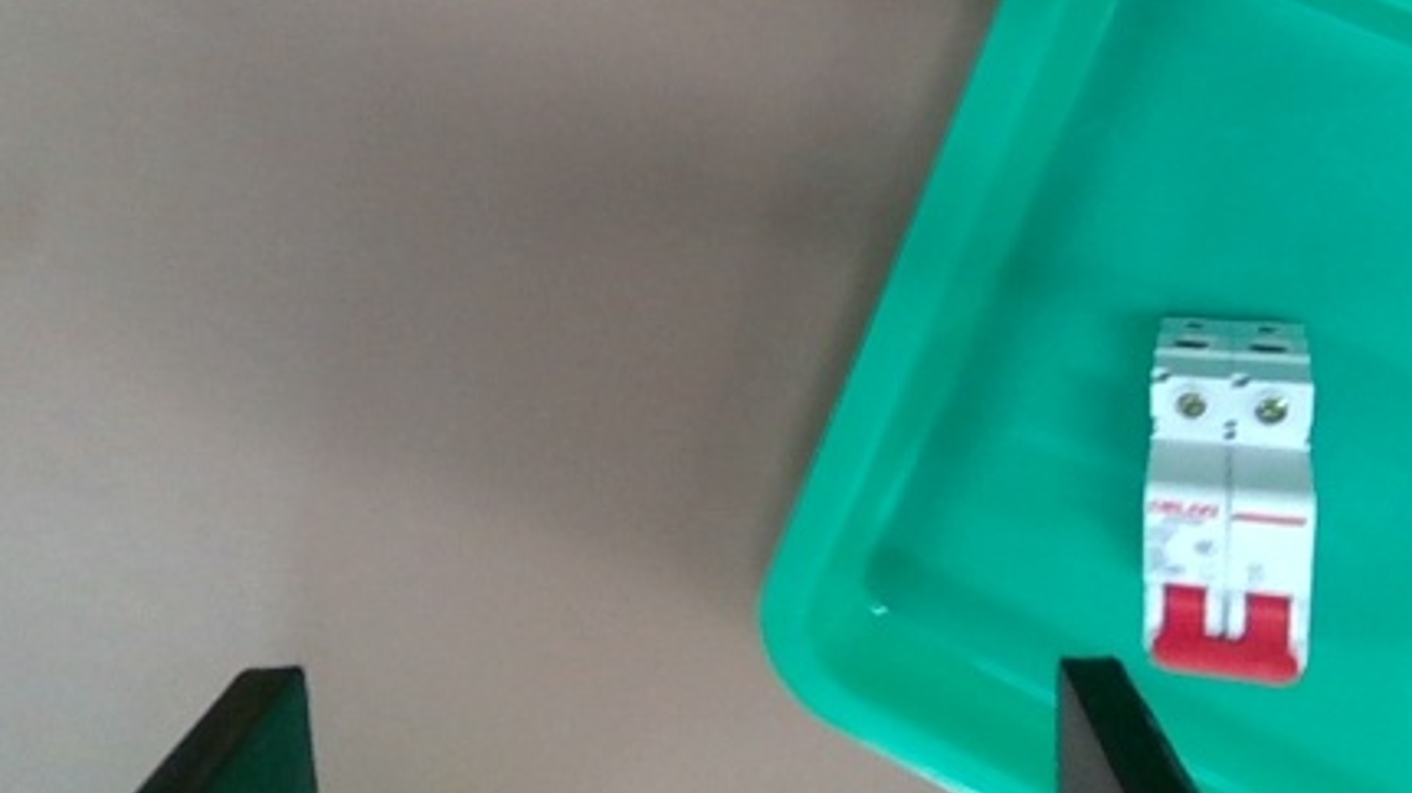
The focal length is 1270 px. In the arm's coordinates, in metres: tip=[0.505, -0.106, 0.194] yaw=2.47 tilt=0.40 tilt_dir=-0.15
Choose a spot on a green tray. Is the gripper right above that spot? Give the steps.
Green tray: pixel (1253, 103)
Where the gripper would land: (954, 257)
Gap right in the picture ≈ 0.067 m
Gap up in the picture ≈ 0.038 m
Picture right, in the arm's axes = (cos(yaw), sin(yaw)) = (cos(2.47), sin(2.47)) = (-0.783, 0.622)
Picture up, in the arm's axes = (-sin(yaw), cos(yaw)) = (-0.622, -0.783)
Move = gap right × picture right + gap up × picture up = 0.067 × (-0.783, 0.622) + 0.038 × (-0.622, -0.783) = (-0.076, 0.012) m
Target = tip + move = (0.505, -0.106) + (-0.076, 0.012) = (0.429, -0.094) m
Distance to move = √((-0.076)² + 0.012²) = 0.077 m
Lined up (within 0.02 m)? 0.077 ≥ 0.02, so no
